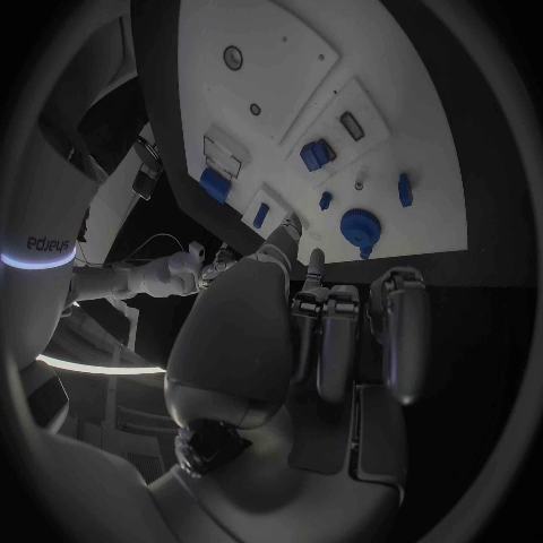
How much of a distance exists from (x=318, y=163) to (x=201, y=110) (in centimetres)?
17.4

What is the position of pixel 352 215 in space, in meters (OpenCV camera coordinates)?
(0.108, -0.062, 0.188)

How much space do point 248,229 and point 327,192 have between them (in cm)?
29.0

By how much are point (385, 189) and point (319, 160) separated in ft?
0.27

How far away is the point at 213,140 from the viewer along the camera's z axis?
0.17 m

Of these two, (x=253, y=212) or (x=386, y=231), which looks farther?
(x=253, y=212)

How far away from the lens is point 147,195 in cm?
103.1

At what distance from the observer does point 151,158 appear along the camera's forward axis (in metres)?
0.95

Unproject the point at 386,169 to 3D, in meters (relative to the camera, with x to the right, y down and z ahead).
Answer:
(0.116, -0.085, 0.118)

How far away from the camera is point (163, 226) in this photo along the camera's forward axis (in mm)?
1160

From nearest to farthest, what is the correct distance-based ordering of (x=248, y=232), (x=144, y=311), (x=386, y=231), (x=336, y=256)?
(x=386, y=231) < (x=336, y=256) < (x=248, y=232) < (x=144, y=311)

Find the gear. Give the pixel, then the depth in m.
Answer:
[359, 230], 0.187 m

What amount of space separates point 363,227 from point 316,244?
0.459 feet

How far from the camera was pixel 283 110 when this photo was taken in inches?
4.62

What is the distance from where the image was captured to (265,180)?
0.23 m

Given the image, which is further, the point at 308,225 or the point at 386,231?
the point at 308,225

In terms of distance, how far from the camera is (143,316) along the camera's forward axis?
43.16 inches

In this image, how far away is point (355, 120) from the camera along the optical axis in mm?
94
